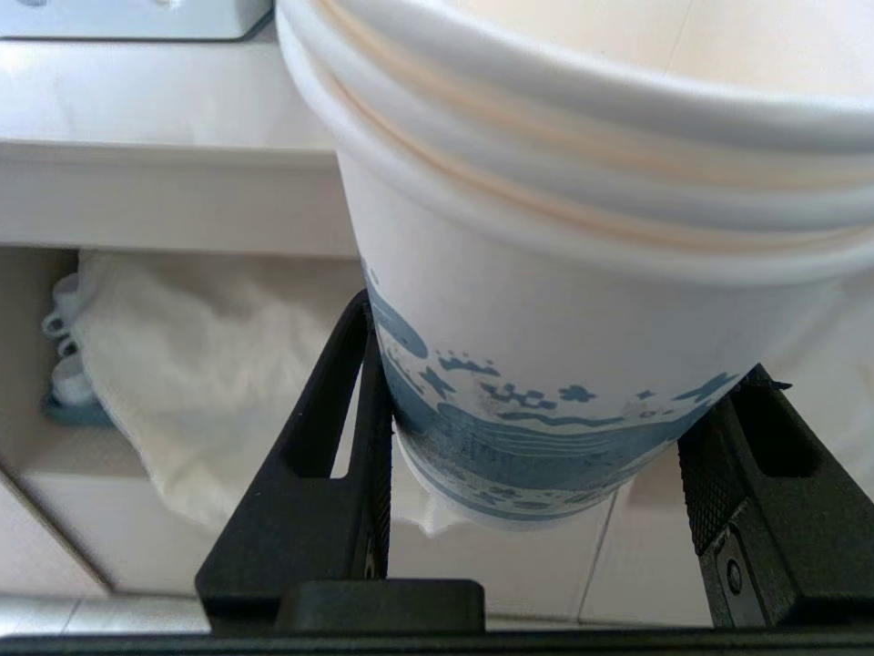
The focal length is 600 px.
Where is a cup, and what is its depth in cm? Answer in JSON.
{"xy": [58, 322], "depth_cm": 84.3}
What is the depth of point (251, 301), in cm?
76.0
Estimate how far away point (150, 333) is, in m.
0.774
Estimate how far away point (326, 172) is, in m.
0.462
